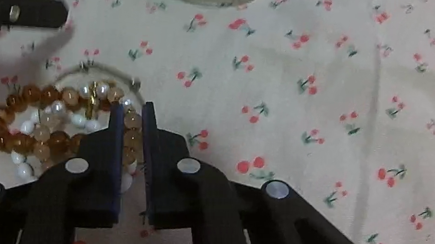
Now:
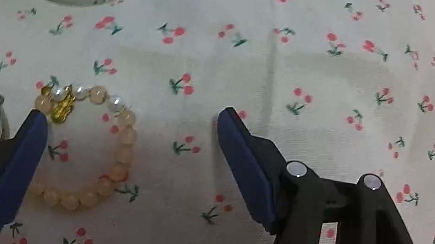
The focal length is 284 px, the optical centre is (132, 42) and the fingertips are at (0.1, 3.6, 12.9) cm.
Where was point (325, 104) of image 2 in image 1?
[413, 112]
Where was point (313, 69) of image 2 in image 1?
[405, 81]
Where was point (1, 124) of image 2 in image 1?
[139, 111]
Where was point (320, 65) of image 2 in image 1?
[410, 79]
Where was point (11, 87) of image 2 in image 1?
[148, 76]
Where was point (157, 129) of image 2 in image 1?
[289, 122]
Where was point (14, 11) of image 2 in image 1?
[142, 3]
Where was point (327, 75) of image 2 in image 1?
[414, 87]
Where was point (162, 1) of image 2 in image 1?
[284, 11]
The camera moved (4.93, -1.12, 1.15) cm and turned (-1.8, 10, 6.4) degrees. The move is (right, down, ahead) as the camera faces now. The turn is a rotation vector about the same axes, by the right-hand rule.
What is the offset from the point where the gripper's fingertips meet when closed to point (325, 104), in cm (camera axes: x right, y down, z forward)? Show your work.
Match in image 1: (413, 112)
Lens distortion: too large to triangulate
Depth: about 11.0 cm
Right of the camera: about 9.2 cm
Down from the camera: about 3.0 cm
From the fingertips = (right, down, depth) - fingertips = (9.2, 3.0, 11.0) - (0.1, 3.6, 12.9) = (9.1, -0.6, -1.9) cm
If I closed now, would that point be between the fingertips? no
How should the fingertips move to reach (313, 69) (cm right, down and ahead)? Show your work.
Match in image 1: (405, 81)
Lens distortion: noticeable, but triangulation still works here
Without the rotation = (405, 81) rotated by (1.8, -10, -6.4) degrees = (324, 43)
Parallax in y = 43 - 69 = -26 px
Pixels from centre = 43 - 42 = 1 px
Depth = (focal length * move down - pixels from centre * move ahead) / parallax = (284 * (-1.12) - 1 * 1.15) / (-26) = (-318.08 - 1.15) / (-26) = -319.23 / (-26) = 12.3 cm
Right of the camera: about 9.2 cm
Down from the camera: about 1.4 cm
From the fingertips = (right, down, depth) - fingertips = (9.2, 1.4, 12.3) - (0.1, 3.6, 12.9) = (9.1, -2.2, -0.6) cm
If I closed now, would that point be between the fingertips? no
